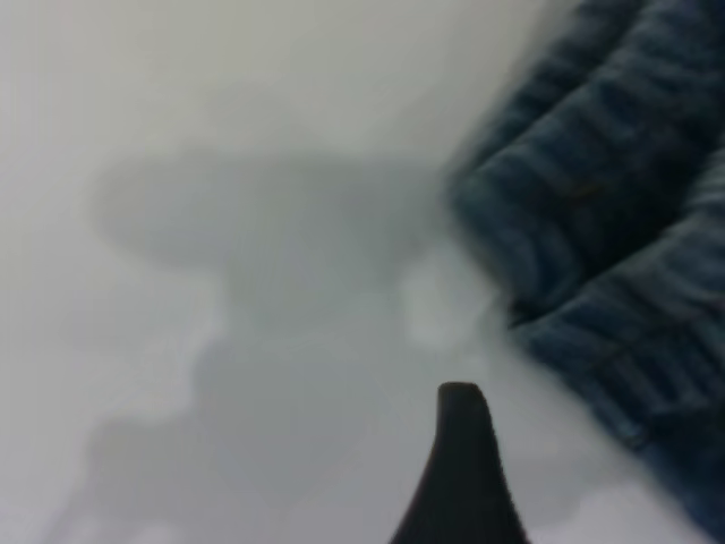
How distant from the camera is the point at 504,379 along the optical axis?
195 millimetres

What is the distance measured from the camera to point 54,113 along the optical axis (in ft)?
0.592

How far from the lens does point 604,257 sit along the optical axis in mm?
192

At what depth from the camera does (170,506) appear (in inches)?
7.13

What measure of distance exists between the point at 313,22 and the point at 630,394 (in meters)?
0.135

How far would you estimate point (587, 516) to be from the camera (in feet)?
0.649

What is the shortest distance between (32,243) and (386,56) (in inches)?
4.17

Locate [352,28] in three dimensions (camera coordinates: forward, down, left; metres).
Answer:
(0.192, -0.069, 0.005)

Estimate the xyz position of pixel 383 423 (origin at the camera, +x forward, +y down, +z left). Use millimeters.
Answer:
(190, 39, -4)

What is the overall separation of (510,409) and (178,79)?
0.418 feet

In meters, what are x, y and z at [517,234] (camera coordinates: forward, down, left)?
(0.190, -0.013, -0.040)

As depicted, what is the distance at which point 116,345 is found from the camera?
180 millimetres

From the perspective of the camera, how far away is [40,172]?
179mm

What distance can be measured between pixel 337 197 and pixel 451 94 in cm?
4.4

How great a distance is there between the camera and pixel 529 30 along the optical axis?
7.84 inches

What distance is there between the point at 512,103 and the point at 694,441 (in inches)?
4.25

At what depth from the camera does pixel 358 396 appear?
0.189 metres

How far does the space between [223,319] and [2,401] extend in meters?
0.058
